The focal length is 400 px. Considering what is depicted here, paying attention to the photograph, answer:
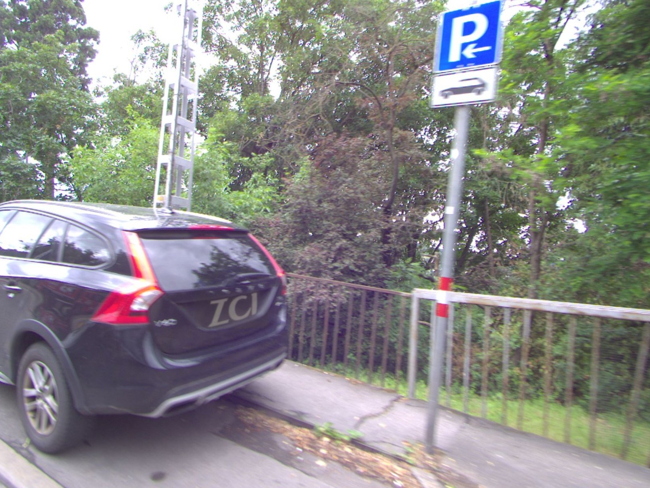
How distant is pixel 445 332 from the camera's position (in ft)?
25.2

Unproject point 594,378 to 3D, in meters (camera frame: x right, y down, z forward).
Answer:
(3.72, 1.79, 5.68)

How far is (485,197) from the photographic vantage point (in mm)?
15026

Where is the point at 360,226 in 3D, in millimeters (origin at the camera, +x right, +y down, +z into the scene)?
(755, -366, 8703)

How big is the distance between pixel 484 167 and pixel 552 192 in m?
1.34

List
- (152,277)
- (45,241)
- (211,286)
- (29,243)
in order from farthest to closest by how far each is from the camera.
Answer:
(29,243) > (45,241) > (211,286) > (152,277)

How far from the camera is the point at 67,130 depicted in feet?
49.9

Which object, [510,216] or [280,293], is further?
[510,216]

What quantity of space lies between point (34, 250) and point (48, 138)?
14565 millimetres

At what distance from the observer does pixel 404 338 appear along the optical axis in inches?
265

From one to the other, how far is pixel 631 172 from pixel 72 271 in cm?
596

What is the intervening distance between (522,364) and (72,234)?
6780 mm

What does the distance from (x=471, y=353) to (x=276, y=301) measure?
595cm

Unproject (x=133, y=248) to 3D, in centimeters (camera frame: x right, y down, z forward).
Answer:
(-115, 2, 235)

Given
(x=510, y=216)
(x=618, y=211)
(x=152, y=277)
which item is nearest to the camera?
(x=152, y=277)

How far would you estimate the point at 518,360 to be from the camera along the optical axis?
6728mm

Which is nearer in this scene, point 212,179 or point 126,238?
point 126,238

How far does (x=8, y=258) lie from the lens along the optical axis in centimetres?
284

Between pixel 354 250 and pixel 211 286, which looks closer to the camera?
pixel 211 286

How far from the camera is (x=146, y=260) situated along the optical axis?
237 centimetres

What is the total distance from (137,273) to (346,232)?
546cm

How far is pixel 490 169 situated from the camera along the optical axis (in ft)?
16.6

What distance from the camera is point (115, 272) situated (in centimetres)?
232
